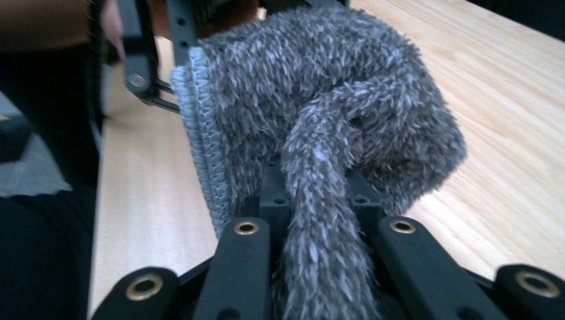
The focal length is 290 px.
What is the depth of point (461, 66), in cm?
36.2
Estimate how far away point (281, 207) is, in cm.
7.6
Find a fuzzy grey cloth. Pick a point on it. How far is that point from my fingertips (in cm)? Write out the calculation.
Where the fingertips would meet: at (304, 176), depth ≈ 11.2 cm
Fuzzy grey cloth: at (307, 87), depth ≈ 9.1 cm
Forward = object depth - fingertip depth = 9.1 - 11.2 = -2.1 cm
Right of the fingertips ≈ -0.1 cm
Down from the fingertips ≈ -2.9 cm
Total distance = sqrt(forward^2 + right^2 + down^2) = sqrt((-2.1)^2 + (-0.1)^2 + (-2.9)^2) = 3.6 cm
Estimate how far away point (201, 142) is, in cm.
8.9
